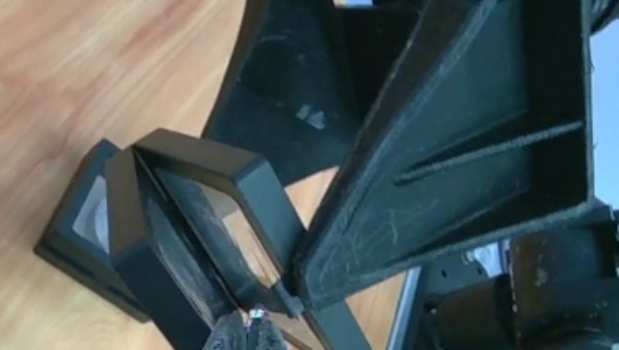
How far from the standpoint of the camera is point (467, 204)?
187mm

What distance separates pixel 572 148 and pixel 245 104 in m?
0.101

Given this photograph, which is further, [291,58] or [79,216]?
[79,216]

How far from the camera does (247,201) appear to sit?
6.30 inches

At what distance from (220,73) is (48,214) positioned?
0.598 ft

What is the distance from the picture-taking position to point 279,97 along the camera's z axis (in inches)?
9.44

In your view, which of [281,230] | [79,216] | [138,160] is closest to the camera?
[281,230]

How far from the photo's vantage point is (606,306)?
42.4 centimetres

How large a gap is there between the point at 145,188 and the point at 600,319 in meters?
0.335

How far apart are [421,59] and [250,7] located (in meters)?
0.088

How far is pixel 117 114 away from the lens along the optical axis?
402 millimetres

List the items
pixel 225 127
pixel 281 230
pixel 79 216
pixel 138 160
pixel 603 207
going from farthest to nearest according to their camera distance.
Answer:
1. pixel 603 207
2. pixel 79 216
3. pixel 225 127
4. pixel 138 160
5. pixel 281 230

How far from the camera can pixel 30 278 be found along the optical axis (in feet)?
1.047

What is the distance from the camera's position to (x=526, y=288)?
452mm

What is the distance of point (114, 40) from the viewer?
16.82 inches

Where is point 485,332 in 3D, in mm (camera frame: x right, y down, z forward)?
(119, 108, 487)

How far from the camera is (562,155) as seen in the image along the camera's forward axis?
188 millimetres

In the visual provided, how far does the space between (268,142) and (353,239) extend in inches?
3.17

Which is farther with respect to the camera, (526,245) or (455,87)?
(526,245)

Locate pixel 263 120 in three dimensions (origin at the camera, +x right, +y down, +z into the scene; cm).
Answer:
(-1.6, -1.8, 23.9)

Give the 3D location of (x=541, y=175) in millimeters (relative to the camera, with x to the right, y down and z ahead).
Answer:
(61, 1, 194)

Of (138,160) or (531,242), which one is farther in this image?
(531,242)

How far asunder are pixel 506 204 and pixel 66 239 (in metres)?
0.209
